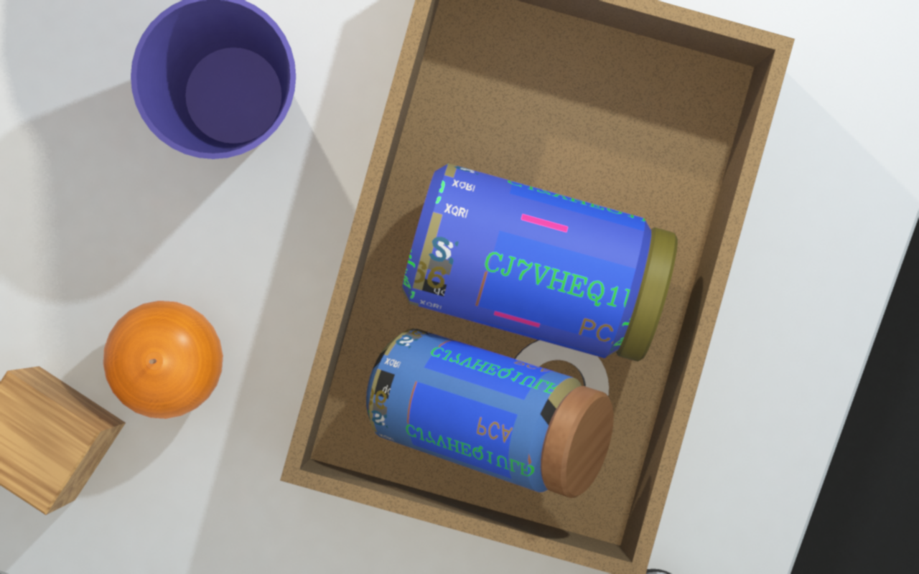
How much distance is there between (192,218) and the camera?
42.05 inches

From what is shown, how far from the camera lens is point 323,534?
41.97 inches

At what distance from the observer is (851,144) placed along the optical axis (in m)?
1.069

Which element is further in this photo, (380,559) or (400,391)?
(380,559)

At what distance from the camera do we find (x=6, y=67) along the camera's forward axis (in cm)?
106.9

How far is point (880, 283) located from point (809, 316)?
4.5 cm

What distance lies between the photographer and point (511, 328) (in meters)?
1.013

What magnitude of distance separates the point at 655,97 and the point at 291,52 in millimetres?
219

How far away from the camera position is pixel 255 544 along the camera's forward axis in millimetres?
1066

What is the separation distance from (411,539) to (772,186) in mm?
288

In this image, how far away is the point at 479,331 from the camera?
41.91 inches

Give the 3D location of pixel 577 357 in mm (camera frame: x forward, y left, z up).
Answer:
(1045, -66, -40)

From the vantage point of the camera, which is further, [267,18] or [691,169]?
[691,169]

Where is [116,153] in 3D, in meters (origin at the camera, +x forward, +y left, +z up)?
(1.068, 0.196, 0.076)

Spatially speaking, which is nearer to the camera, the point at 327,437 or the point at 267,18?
the point at 267,18

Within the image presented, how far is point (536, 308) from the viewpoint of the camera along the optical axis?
99.3 cm

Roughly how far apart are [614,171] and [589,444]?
0.172m
